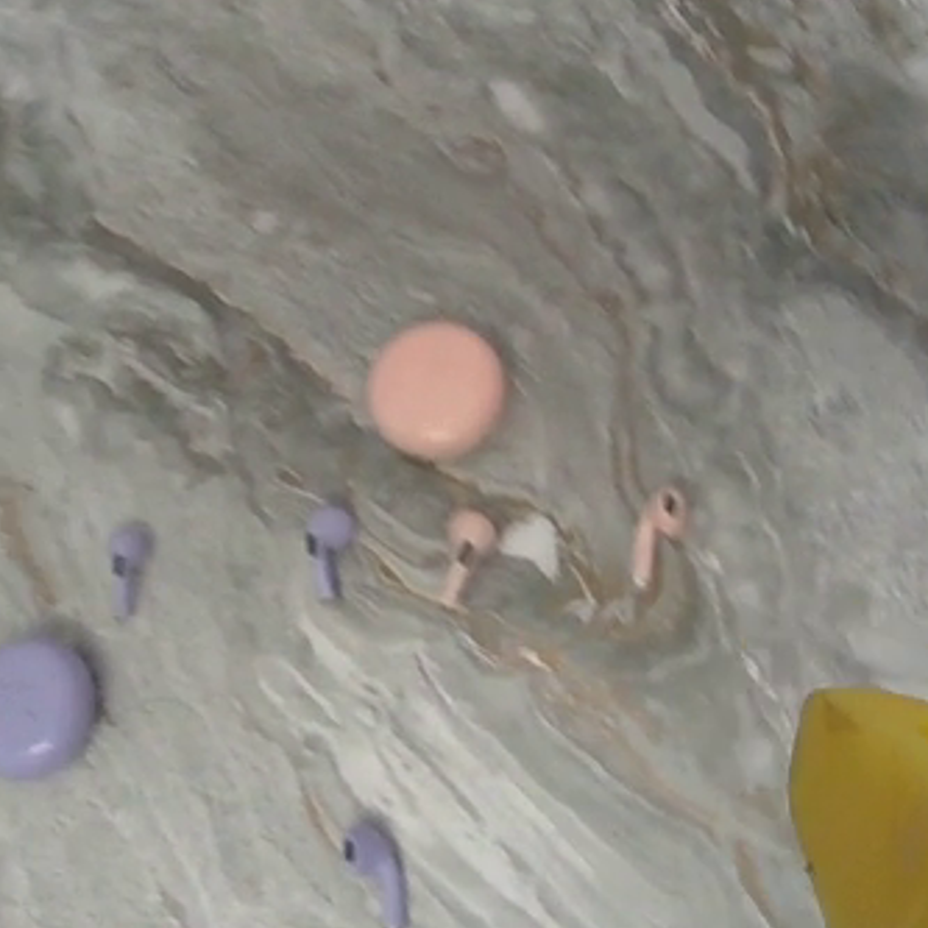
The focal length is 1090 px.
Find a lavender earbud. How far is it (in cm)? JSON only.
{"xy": [372, 876], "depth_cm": 33.5}
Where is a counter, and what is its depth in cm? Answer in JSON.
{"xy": [709, 84], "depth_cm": 41.4}
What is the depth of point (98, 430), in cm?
44.4
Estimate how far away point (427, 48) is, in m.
0.468
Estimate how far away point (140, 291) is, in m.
0.466
